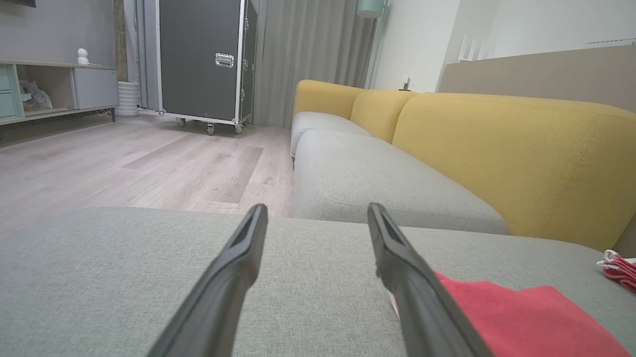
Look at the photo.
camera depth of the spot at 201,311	5.9 centimeters
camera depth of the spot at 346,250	34.2 centimeters
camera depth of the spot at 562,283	34.0 centimeters
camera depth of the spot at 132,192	117.6 centimeters
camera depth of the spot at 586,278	36.8 centimeters
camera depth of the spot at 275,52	337.5 centimeters
